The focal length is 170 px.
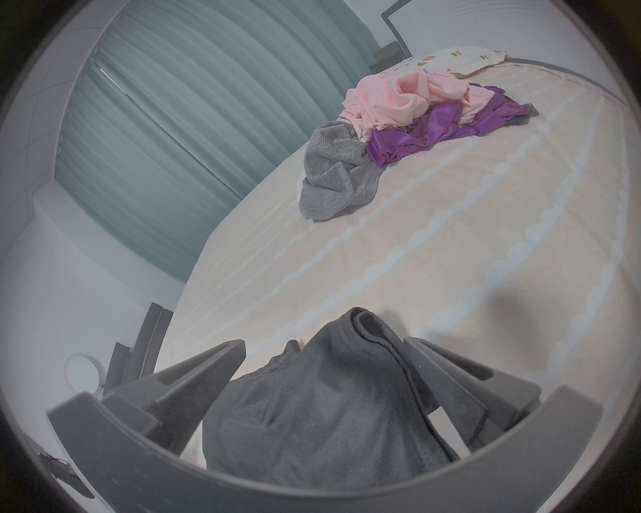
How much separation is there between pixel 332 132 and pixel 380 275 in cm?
22.9

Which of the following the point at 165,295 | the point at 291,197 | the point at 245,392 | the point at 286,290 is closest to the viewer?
the point at 245,392

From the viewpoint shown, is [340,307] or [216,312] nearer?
[340,307]

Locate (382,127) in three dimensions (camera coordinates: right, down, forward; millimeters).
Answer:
(95, -198, 218)

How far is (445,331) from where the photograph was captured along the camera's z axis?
103 millimetres

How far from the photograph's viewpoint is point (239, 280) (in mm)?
372

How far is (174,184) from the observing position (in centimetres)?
122.1

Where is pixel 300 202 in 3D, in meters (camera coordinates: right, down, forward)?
(-0.035, -0.100, 0.308)

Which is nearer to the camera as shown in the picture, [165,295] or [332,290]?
[332,290]

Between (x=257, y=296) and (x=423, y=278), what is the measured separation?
0.252 meters

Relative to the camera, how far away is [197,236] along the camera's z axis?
1642 millimetres

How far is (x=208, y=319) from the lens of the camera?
1.232 ft

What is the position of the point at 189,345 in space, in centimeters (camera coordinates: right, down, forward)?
(-36.3, 24.7, 37.7)

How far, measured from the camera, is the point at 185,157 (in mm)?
1102

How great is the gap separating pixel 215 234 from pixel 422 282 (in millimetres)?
1281

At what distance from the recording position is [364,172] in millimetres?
251

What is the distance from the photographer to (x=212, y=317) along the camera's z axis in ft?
1.190

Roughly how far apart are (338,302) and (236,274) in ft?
1.037

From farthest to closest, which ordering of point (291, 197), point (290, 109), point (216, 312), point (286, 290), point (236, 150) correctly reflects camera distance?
1. point (236, 150)
2. point (290, 109)
3. point (291, 197)
4. point (216, 312)
5. point (286, 290)

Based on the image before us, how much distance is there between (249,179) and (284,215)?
1.222m

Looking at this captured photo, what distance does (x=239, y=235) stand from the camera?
1.954 feet

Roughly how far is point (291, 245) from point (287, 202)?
0.659 feet

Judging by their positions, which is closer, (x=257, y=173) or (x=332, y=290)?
(x=332, y=290)
